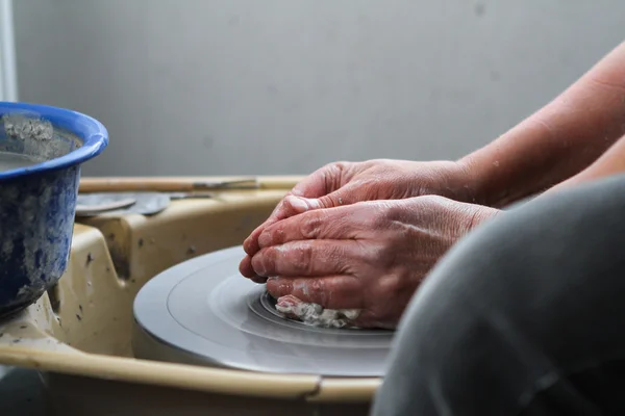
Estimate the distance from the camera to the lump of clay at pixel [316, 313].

Somewhere near 39.2 in.

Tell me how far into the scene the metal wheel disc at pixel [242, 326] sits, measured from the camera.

It's roughly 39.5 in from the lens.

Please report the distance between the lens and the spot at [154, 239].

About 50.7 in from the camera.

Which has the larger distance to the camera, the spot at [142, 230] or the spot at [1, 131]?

Farther: the spot at [142, 230]

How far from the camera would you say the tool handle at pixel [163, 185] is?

The depth is 54.5 in.

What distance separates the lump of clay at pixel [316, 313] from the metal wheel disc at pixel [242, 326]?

The distance is about 2.5 in.

